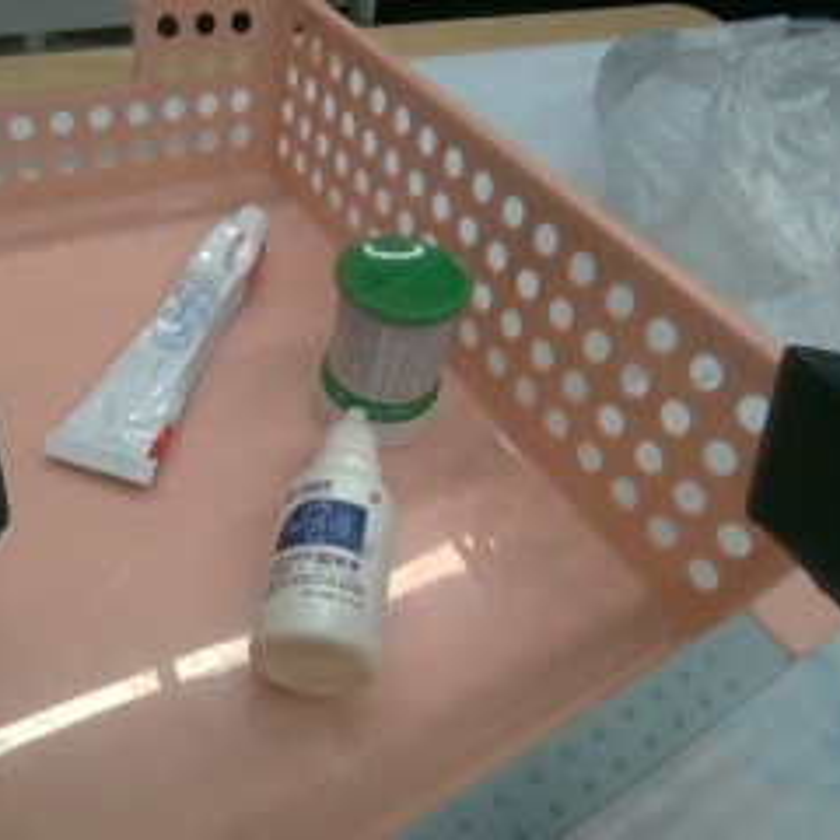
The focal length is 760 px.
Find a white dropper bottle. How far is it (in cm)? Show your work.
Position in the image: (320, 617)
Endpoints: (279, 540), (385, 562)
Span in the image = √((385 - 279)² + (562 - 540)²) = 108 px
Physical span ≈ 2.6 cm
Distance from the camera = focal length · physical span / span in the image = 760 · 2.6 / 108 = 18.3 cm
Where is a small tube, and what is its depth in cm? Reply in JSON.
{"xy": [110, 439], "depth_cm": 22.1}
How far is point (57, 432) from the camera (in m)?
0.220
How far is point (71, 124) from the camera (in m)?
0.290
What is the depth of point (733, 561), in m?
0.191
